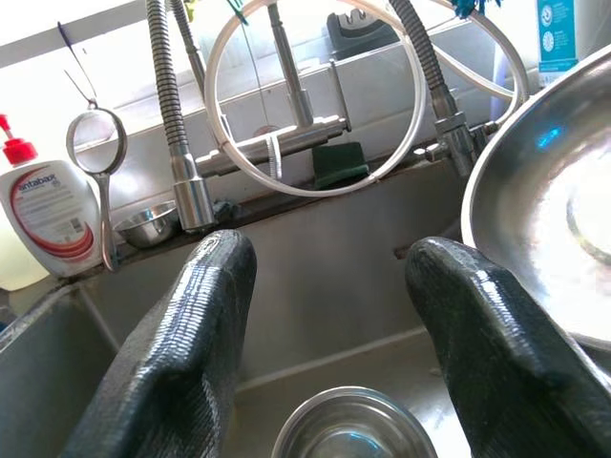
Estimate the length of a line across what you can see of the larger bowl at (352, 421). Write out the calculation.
Actual size ≈ 12.5 cm
Endpoints: (285, 421), (419, 421)
Apparent size = 419 − 285 = 134 px
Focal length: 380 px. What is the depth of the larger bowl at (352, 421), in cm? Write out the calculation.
Depth = focal length × actual size / apparent size = 380 × 12.5 / 134 = 35.4 cm
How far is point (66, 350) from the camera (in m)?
0.40
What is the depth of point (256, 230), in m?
0.45
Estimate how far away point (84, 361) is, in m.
0.42
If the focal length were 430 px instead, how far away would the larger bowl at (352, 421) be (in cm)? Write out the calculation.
Depth = focal length × actual size / apparent size = 430 × 12.5 / 134 = 40.1 cm
